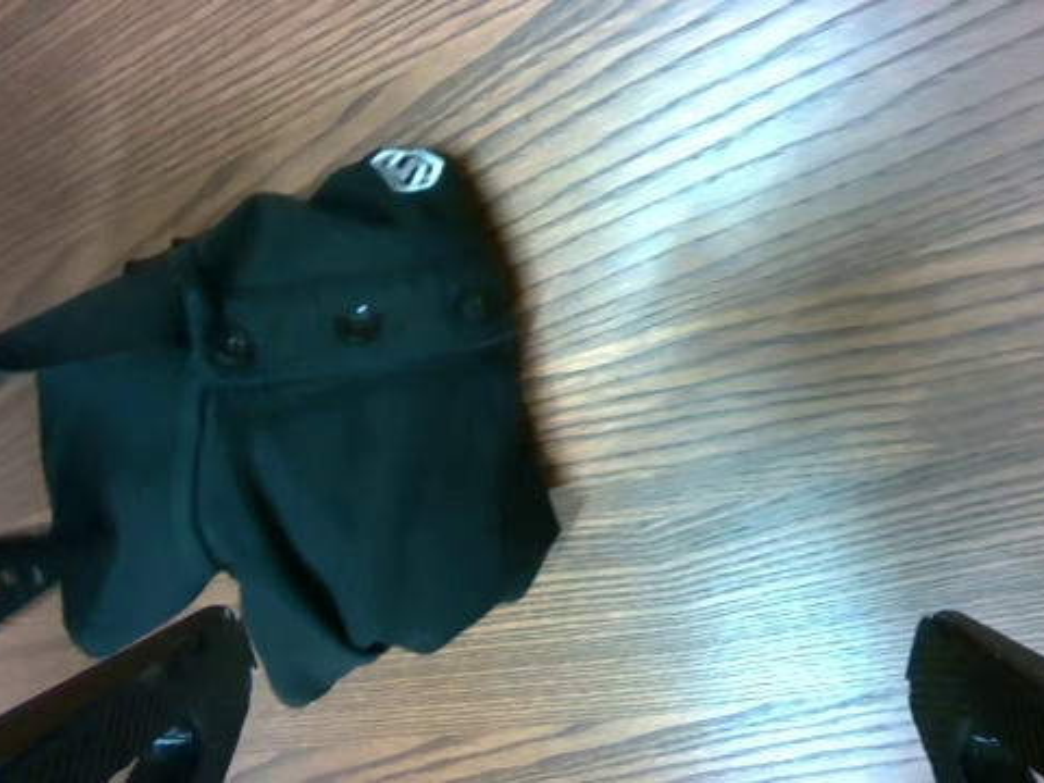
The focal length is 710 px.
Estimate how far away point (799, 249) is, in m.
0.24
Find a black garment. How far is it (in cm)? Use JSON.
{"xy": [288, 442], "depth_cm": 21.8}
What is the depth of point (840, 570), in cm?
26.7
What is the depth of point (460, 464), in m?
0.24
